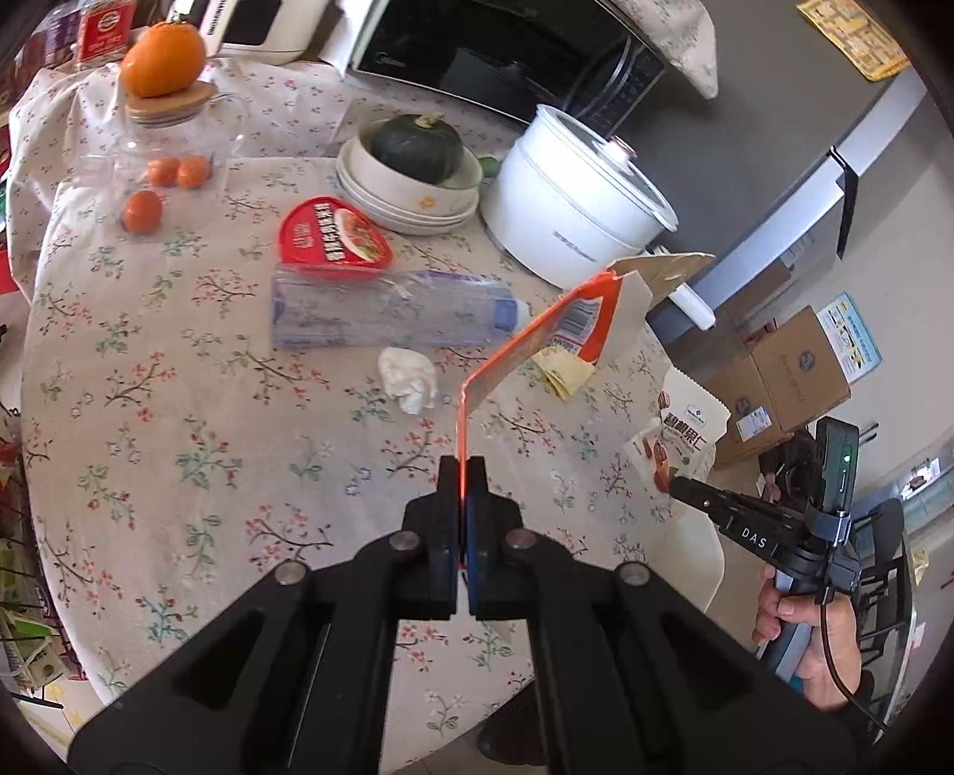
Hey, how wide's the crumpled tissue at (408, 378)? 0.041 m
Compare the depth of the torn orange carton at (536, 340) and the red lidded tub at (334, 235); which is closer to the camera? The torn orange carton
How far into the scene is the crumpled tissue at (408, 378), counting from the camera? 0.260 m
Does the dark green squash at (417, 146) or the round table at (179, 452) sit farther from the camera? The dark green squash
